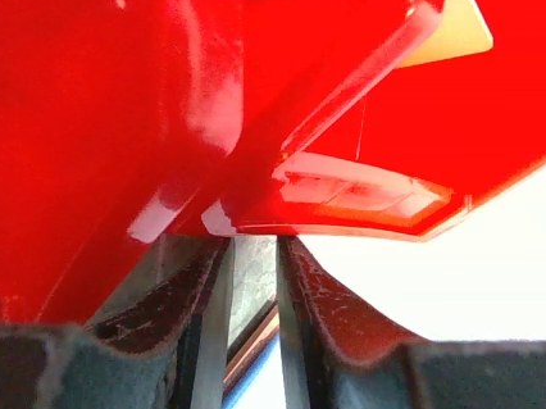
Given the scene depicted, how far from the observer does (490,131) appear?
17.7 cm

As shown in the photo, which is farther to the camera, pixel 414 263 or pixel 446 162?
pixel 414 263

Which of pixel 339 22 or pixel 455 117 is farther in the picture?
pixel 455 117

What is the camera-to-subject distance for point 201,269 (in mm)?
111

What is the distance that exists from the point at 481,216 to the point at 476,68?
6.04 inches

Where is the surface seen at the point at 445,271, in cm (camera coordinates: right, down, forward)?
(9.4, 3.6, 27.9)

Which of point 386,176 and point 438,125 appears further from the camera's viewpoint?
point 438,125

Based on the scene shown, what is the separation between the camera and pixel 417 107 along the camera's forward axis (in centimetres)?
19.2

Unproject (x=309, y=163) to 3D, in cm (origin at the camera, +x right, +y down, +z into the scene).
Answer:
(0.8, -0.9, 11.0)

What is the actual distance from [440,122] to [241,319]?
10.1 centimetres

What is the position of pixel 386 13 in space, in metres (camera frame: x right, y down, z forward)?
(0.018, -0.030, 0.077)

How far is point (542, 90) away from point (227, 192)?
0.408 feet

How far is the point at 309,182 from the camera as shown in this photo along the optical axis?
11.8 cm

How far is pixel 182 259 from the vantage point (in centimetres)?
12.0

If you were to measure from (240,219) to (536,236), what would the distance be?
359 millimetres

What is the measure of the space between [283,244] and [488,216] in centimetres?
23.7

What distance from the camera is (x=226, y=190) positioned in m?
0.103

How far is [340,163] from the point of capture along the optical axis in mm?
119

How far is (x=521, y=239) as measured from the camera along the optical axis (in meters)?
0.368

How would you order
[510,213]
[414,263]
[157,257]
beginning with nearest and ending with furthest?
[157,257] → [414,263] → [510,213]

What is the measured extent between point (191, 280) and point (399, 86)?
0.427 feet

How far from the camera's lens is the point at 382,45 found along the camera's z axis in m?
0.078

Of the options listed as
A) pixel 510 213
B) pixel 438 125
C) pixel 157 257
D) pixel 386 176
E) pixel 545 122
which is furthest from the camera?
pixel 510 213
